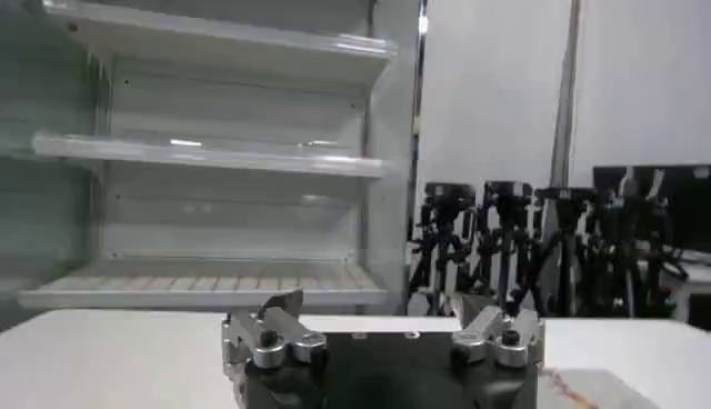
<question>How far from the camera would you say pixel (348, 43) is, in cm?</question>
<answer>Close to 109.5 cm.</answer>
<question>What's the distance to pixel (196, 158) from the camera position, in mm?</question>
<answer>Maybe 960 mm.</answer>
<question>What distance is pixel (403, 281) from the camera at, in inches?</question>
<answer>About 37.8 in.</answer>
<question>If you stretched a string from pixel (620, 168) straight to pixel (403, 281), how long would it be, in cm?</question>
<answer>roughly 149.7 cm</answer>
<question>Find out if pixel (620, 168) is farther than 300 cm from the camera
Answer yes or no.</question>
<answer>No.</answer>
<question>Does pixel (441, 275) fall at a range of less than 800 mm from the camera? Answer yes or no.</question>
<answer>No.</answer>
